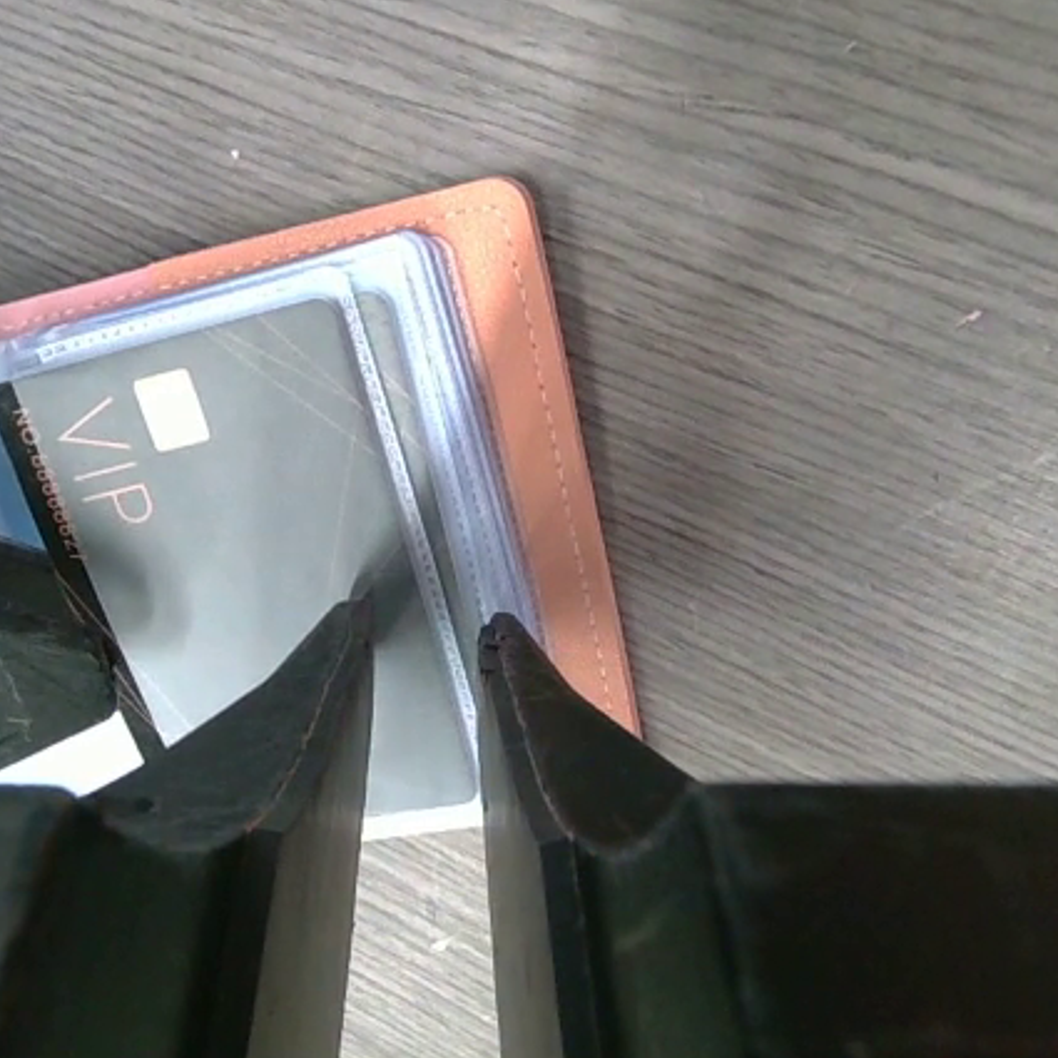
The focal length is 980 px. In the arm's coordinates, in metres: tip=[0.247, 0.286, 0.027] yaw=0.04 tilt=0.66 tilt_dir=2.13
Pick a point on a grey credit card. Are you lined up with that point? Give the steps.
Grey credit card: at (205, 476)
Going straight down, the gripper lands at: (422, 627)
Gap right in the picture ~ -0.032 m
Gap up in the picture ~ 0.022 m
Picture right, in the arm's axes = (cos(yaw), sin(yaw)) = (cos(0.04), sin(0.04)) = (0.999, 0.040)
Picture up, in the arm's axes = (-sin(yaw), cos(yaw)) = (-0.040, 0.999)
Move = gap right * picture right + gap up * picture up = -0.032 * (0.999, 0.040) + 0.022 * (-0.040, 0.999) = (-0.033, 0.021) m
Target = tip + move = (0.247, 0.286) + (-0.033, 0.021) = (0.214, 0.307) m
Distance to move = sqrt((-0.033)**2 + 0.021**2) = 0.039 m
Lined up (within 0.02 m)? 0.039 >= 0.02, so no
